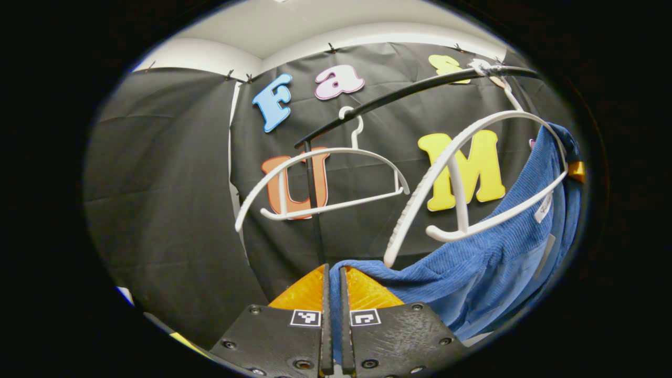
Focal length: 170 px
Of the spot at 221,104 and the black rail at 399,94, the one sitting further away is the spot at 221,104.
In camera coordinates, the spot at 227,226 has a depth of 0.603 meters.
Measured from the camera, the closer of the spot at 304,109 and the spot at 399,306 is the spot at 399,306.
The spot at 235,296 is at a depth of 0.515 meters.
The distance between the lens and the spot at 256,220 is 0.662 meters.
The z-distance from the camera to the spot at 212,185 is 0.580 meters.
